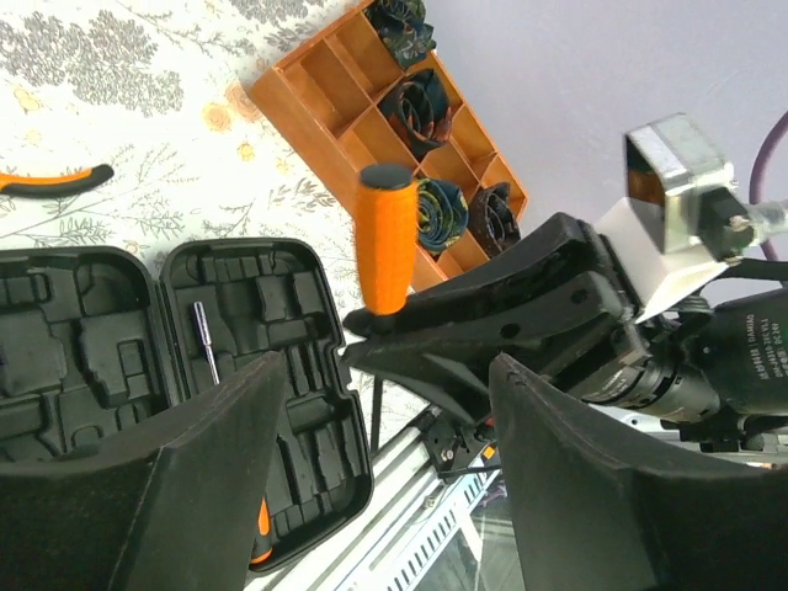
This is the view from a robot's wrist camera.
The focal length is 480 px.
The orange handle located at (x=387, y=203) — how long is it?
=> It measures roughly 65 mm.
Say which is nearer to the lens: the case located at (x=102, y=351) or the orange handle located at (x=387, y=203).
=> The orange handle sits closer.
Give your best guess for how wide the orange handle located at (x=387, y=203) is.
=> I'd say 25 mm.
